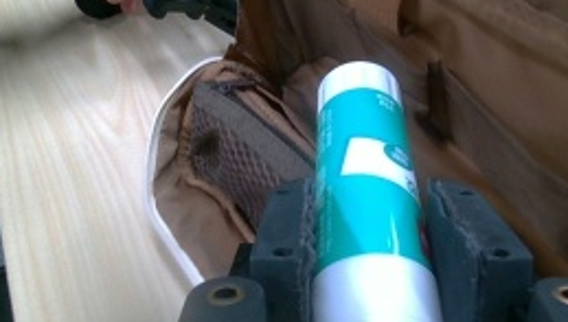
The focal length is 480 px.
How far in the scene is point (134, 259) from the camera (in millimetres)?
226

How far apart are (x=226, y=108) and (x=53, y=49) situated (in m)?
0.199

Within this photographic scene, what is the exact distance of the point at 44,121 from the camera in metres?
0.301

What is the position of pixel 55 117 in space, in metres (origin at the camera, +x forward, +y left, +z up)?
(0.301, 0.136, 0.026)

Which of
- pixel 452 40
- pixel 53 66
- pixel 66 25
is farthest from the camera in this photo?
pixel 66 25

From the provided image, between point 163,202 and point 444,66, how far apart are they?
0.470 feet

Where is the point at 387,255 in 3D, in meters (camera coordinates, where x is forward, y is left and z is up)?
(0.087, -0.019, -0.018)

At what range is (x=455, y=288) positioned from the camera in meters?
0.079

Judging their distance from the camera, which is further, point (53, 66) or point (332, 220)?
point (53, 66)

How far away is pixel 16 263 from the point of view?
23.8 cm

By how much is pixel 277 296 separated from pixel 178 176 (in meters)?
0.172

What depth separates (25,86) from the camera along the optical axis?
326 mm

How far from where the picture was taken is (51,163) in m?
0.277

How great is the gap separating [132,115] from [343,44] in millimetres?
139

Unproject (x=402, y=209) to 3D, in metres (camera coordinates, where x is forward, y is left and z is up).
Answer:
(0.097, -0.025, -0.010)

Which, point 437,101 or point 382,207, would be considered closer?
point 382,207

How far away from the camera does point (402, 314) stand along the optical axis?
0.078 metres

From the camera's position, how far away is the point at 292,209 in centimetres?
8.9

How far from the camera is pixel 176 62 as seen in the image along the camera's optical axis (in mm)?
312

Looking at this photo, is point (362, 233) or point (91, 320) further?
point (91, 320)

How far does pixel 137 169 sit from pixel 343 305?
201 mm

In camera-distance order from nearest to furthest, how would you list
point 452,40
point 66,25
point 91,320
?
point 452,40 < point 91,320 < point 66,25
